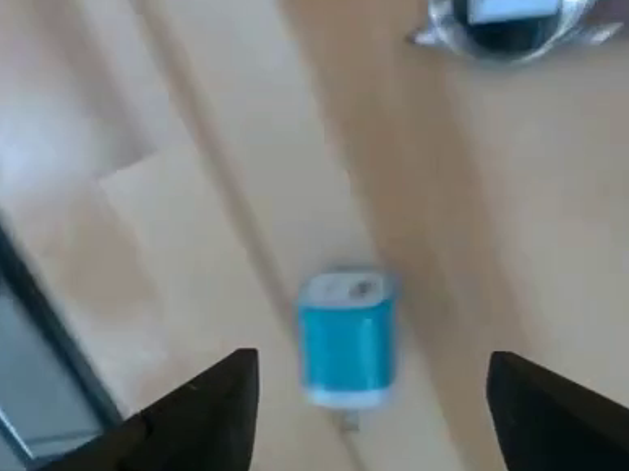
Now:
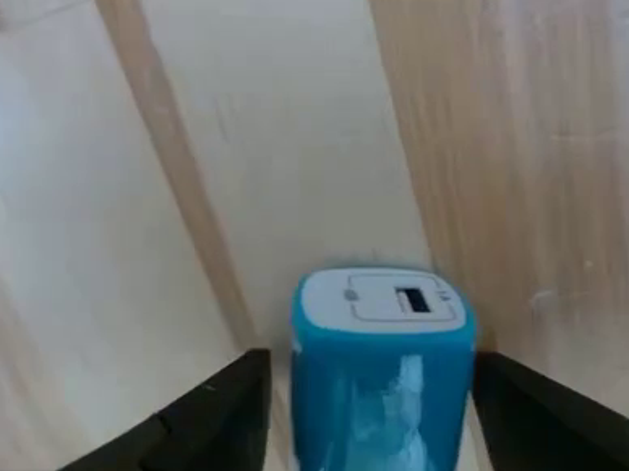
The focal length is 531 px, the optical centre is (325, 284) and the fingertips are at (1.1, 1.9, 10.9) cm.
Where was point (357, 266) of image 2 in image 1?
[338, 269]
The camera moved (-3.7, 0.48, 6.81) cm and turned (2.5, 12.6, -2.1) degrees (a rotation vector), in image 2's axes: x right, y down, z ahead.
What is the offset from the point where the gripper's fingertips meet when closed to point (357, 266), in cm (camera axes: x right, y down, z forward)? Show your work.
Same point in image 1: (338, 269)
Lens distortion: small
Corrected for the turn = (338, 269) rotated by (-2.5, -12.6, 2.1) degrees = (220, 291)
Shift in x = 220 - 357 = -137 px
Pixels from centre = 220 - 325 = -105 px
Depth = (focal length * move right - pixels from centre * move ahead) / shift = (531 * (-3.7) - (-105) * 6.81) / (-137) = (-1964.7 - (-715.05)) / (-137) = -1249.65 / (-137) = 9.1 cm
Right of the camera = (x - centre x) * depth / focal length = (357 - 325) * 9.1 / 531 = 0.5 cm
Down from the camera = (y - centre y) * depth / focal length = (266 - 284) * 9.1 / 531 = -0.3 cm
From the fingertips = (right, down, depth) - fingertips = (0.5, -0.3, 9.1) - (1.1, 1.9, 10.9) = (-0.6, -2.2, -1.8) cm
Between the fingers? no
